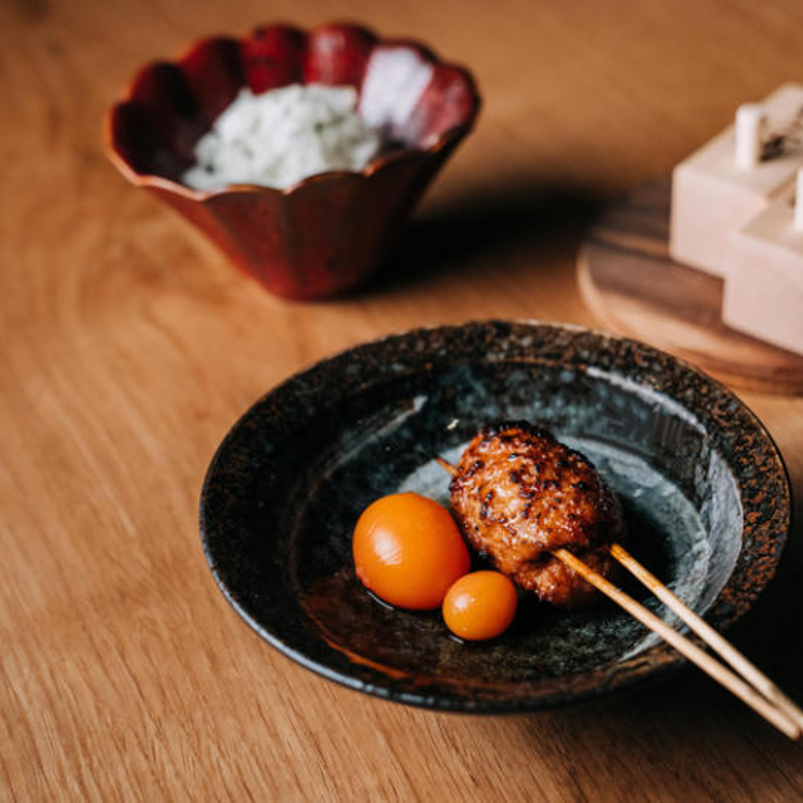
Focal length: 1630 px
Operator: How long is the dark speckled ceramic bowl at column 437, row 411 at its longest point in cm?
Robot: 16.9 cm
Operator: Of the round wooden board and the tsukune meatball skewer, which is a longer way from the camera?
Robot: the round wooden board
